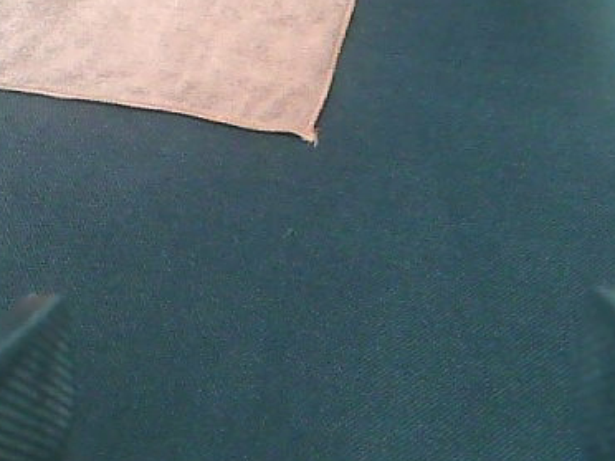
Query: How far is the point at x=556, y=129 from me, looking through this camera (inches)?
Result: I'd say 18.0 in.
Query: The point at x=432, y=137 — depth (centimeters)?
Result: I'd estimate 45.4 cm.
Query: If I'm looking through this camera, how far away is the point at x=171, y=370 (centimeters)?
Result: That's 38.6 cm.
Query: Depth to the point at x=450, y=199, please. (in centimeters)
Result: Maybe 43.3 cm.
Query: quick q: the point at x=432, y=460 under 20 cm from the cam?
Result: No.
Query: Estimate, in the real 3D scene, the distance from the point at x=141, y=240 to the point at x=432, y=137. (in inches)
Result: The distance is about 6.5 in.
